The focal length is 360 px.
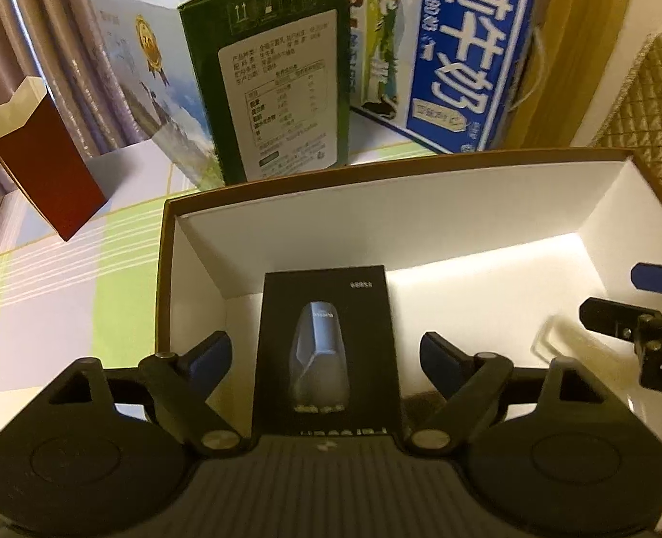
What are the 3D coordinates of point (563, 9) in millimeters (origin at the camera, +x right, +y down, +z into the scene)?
(369, -399, 359)

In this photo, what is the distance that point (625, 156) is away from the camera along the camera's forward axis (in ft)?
0.673

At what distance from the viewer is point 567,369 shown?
7.9 centimetres

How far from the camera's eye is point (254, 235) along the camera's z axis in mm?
208

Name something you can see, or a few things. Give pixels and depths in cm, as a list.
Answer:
- black rectangular product box [326, 348]: 19.7 cm
- white-lined brown cardboard box [287, 228]: 20.8 cm

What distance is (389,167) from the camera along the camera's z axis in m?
0.185

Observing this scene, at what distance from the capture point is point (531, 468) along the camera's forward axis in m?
0.049

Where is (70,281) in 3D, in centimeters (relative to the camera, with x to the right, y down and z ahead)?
(-25.0, 1.6, 27.9)

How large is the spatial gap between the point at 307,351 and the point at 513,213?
17.9cm

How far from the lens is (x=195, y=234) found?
0.195 metres

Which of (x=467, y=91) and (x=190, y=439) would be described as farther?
(x=467, y=91)

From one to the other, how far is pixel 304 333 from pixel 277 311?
0.023 meters

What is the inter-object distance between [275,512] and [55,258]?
1.226ft

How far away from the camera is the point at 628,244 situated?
9.03 inches

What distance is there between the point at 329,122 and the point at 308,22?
0.317ft

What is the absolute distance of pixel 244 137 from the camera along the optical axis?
228 millimetres

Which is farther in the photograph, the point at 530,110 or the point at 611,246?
the point at 530,110

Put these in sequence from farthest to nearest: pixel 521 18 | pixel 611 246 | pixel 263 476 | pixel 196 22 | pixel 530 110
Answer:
pixel 530 110 > pixel 611 246 > pixel 521 18 > pixel 196 22 > pixel 263 476
